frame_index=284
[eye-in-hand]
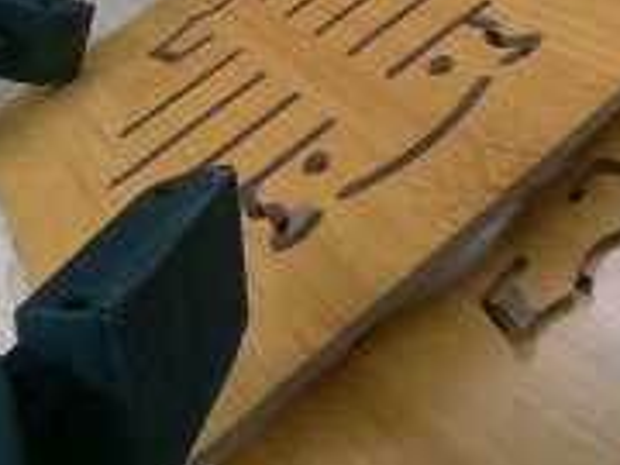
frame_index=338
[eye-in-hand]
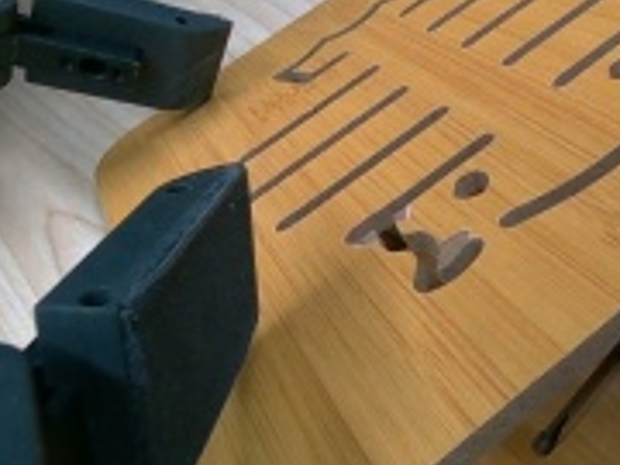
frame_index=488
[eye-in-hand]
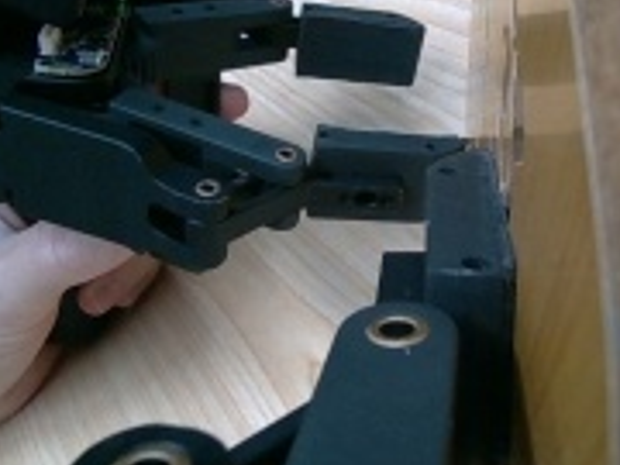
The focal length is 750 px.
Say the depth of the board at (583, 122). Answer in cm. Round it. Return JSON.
{"value_cm": 6}
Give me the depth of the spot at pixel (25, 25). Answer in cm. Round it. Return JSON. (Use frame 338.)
{"value_cm": 16}
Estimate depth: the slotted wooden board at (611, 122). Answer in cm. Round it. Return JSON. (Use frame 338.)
{"value_cm": 9}
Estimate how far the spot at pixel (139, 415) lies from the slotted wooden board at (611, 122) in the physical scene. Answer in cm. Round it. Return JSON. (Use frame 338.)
{"value_cm": 7}
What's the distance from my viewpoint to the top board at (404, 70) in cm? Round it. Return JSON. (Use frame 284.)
{"value_cm": 15}
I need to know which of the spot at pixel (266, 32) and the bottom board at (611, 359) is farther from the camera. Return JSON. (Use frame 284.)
{"value": "spot at pixel (266, 32)"}
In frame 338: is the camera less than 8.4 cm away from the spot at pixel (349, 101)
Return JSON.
{"value": false}
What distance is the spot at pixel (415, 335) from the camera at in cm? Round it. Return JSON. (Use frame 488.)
{"value_cm": 8}
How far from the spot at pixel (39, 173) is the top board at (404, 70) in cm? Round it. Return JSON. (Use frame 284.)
{"value_cm": 9}
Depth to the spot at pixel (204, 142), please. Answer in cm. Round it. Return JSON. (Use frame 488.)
{"value_cm": 18}
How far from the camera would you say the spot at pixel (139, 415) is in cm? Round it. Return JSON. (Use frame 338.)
{"value_cm": 7}
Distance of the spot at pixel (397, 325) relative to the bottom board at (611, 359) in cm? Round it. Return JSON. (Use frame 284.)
{"value_cm": 4}
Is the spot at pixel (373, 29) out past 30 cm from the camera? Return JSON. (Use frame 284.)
{"value": false}
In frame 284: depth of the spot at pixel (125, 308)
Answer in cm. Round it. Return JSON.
{"value_cm": 7}
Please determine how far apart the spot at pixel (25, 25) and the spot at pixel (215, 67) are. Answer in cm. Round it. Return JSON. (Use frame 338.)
{"value_cm": 4}
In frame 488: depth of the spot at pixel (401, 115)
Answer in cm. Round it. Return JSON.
{"value_cm": 26}
